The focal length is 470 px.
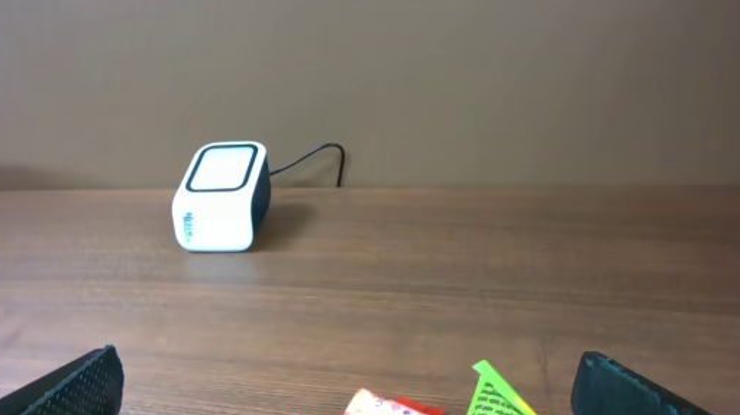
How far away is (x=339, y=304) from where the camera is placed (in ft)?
1.36

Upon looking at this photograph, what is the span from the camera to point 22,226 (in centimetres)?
59.3

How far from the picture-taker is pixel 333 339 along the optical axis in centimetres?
37.4

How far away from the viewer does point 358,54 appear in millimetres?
565

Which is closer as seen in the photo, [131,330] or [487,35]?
[131,330]

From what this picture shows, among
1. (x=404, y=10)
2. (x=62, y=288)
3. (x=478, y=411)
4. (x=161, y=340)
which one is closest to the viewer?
(x=478, y=411)

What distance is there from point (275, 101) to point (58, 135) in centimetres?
34.9

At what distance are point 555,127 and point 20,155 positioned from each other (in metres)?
0.78

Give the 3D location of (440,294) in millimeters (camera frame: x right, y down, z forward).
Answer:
(62, 77, 419)

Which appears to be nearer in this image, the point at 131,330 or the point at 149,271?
the point at 131,330

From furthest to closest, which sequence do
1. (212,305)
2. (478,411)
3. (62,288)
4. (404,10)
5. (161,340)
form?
1. (404,10)
2. (62,288)
3. (212,305)
4. (161,340)
5. (478,411)

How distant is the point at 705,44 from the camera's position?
516 mm

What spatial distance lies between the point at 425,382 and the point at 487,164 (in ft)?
1.16

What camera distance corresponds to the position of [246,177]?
0.51 metres

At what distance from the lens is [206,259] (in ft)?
1.62

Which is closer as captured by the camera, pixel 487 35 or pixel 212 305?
pixel 212 305

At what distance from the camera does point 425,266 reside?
0.46 meters

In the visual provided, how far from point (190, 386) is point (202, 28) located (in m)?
0.43

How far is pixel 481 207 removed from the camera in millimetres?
564

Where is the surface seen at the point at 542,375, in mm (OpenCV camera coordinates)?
(119, 116, 331)

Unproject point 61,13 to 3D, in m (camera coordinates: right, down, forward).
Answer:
(-0.402, -0.253, 0.585)

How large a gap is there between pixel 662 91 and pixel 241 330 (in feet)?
1.71

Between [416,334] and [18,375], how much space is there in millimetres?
316
